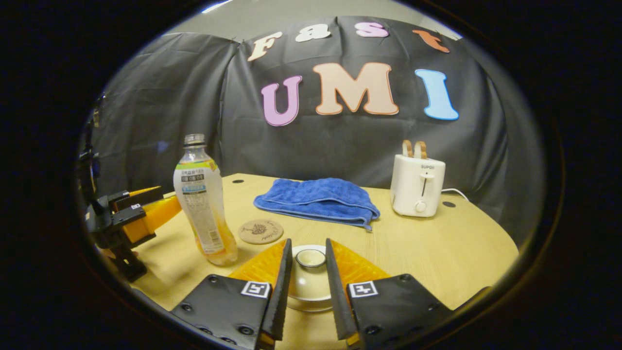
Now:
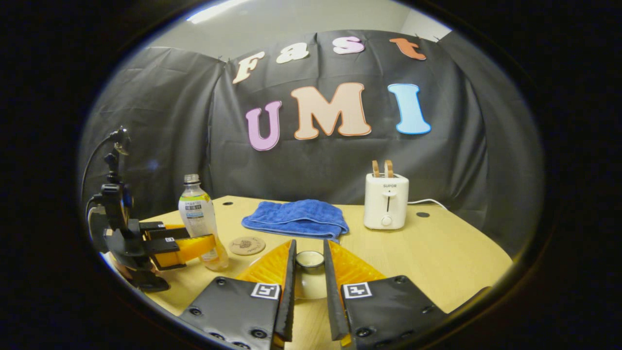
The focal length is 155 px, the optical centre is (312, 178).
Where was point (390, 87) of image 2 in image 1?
[417, 72]
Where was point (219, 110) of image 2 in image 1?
[233, 86]
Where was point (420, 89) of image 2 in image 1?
[447, 77]
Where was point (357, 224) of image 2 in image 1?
[385, 209]
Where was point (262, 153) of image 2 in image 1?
[278, 128]
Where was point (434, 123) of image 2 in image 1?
[462, 112]
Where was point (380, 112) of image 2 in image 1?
[407, 94]
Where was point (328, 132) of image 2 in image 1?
[353, 109]
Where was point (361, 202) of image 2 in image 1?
[386, 186]
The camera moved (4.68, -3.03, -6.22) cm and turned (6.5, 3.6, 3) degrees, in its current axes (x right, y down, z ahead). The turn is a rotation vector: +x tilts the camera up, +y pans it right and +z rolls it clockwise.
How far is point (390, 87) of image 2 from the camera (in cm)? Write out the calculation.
Same point in image 1: (417, 72)
Lens distortion: too large to triangulate
Estimated depth ≈ 56.6 cm
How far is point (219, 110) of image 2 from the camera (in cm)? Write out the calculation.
Same point in image 1: (233, 86)
Lens distortion: too large to triangulate
Estimated depth ≈ 91.7 cm
